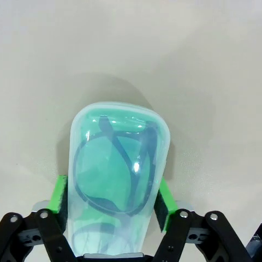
1. Checking: how far is the mint green case located at (117, 164) from pixel (22, 174)? Round it.
9 centimeters.
2. Checking: how far is pixel (124, 133) from pixel (17, 58)? Round it.
10 centimeters.
3. Checking: how far is pixel (222, 107) from pixel (205, 182)? Round it.
6 centimeters.
4. Checking: how far is pixel (202, 63) from pixel (47, 118)? Round it.
12 centimeters.
5. camera to the mint green case located at (117, 164) distance pls
Round it.
11 centimeters.
6. Is the camera more than 20 centimeters away from pixel (22, 174)?
No.
7. Find the distance between pixel (202, 63) and the camera. Round it.
13 centimeters.
